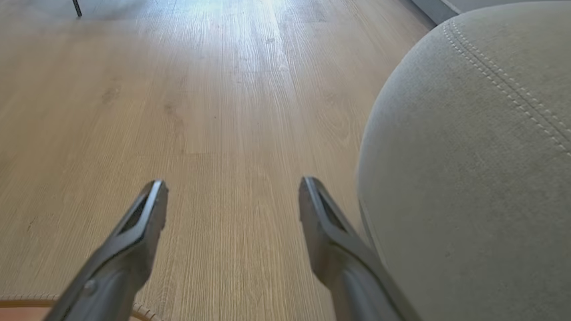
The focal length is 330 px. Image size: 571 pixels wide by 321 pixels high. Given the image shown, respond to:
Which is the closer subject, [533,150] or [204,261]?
[533,150]

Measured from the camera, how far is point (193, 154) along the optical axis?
2.041 ft

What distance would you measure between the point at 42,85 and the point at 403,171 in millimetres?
874

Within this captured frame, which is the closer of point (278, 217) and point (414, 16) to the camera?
point (278, 217)

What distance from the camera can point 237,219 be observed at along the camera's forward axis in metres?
0.534

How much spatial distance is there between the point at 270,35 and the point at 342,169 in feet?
1.743

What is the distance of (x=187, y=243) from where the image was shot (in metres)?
0.499

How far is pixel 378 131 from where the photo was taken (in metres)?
0.382

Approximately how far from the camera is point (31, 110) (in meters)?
0.688

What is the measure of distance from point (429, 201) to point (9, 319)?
1.322ft

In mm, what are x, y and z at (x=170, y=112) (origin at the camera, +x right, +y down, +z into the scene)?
(-256, -107, 704)

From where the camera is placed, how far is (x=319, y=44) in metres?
0.931

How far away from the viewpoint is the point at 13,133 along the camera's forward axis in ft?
2.087

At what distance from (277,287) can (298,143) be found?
28.5cm

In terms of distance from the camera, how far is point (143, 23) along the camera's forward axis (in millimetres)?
998

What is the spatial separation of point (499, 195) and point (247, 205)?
38.1 centimetres

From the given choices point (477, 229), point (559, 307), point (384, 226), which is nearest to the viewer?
point (559, 307)

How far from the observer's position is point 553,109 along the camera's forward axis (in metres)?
0.215

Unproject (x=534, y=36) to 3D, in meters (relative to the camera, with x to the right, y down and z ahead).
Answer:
(0.175, -0.088, 0.252)

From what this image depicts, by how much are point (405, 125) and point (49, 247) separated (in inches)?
20.81

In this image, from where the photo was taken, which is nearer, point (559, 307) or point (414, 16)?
point (559, 307)

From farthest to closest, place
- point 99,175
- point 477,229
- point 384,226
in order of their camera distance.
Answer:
point 99,175 > point 384,226 > point 477,229

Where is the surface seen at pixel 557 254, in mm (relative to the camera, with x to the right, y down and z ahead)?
(141, 49, 197)
